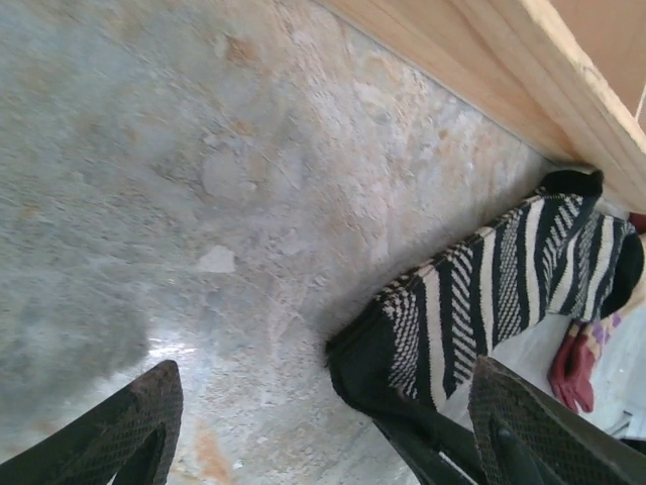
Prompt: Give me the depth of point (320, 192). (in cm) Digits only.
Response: 12.9

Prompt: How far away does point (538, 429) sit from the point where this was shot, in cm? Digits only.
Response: 6.7

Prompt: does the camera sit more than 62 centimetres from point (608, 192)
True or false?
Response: false

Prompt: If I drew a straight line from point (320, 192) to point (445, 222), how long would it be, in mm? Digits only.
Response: 74

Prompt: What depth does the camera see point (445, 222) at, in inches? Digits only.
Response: 7.0

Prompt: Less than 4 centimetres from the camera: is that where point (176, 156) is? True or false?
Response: false

